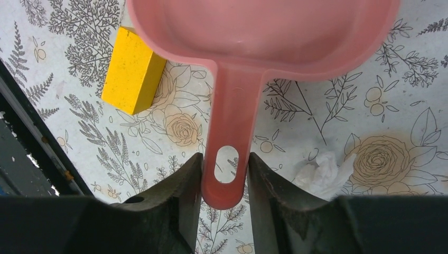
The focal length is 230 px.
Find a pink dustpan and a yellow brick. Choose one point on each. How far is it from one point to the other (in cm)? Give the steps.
Pink dustpan: pixel (259, 41), depth ≈ 14.6 cm
Yellow brick: pixel (137, 65), depth ≈ 14.0 cm
Gap in the image plane ≈ 7.8 cm
Depth gap = 14.6 - 14.0 = 0.6 cm
Distance = √(gap in the image plane² + depth gap²) = √(7.8² + 0.6²) = 7.8 cm
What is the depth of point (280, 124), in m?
0.161
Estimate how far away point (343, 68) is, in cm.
12.1
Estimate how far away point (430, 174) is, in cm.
15.4
